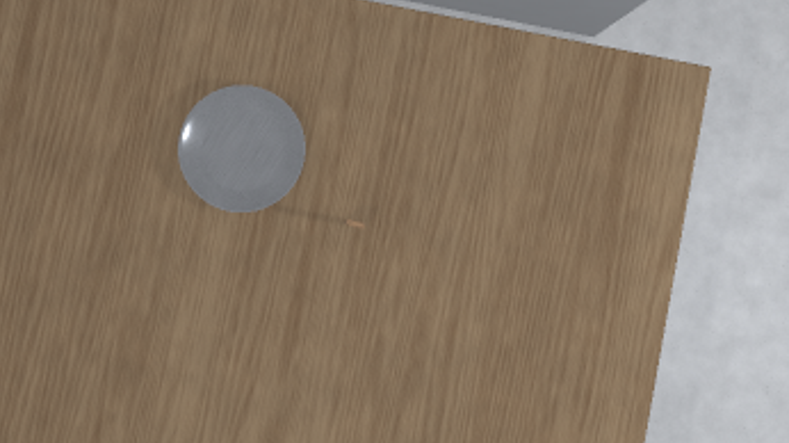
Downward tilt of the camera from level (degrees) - 86°
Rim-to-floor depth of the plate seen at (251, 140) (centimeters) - 2 cm
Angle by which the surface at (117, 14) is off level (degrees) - 0°
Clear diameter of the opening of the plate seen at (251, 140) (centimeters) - 17 cm
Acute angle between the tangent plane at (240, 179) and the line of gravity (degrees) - 89°
